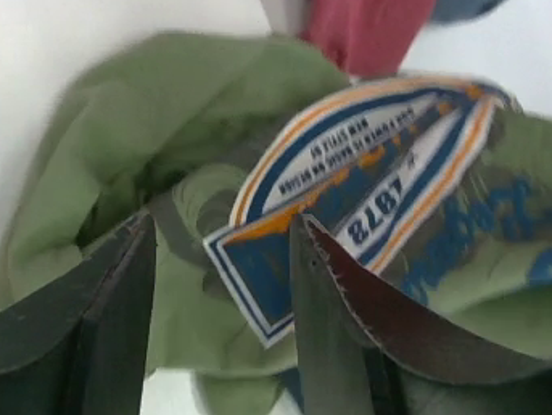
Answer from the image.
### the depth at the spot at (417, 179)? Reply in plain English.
Looks like 27.2 cm.

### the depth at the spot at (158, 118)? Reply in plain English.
Looks like 32.4 cm.

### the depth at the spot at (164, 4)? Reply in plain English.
Looks like 38.3 cm.

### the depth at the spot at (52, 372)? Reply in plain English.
Looks like 6.4 cm.

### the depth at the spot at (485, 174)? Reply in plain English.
Looks like 27.1 cm.

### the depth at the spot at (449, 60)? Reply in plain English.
Looks like 51.5 cm.

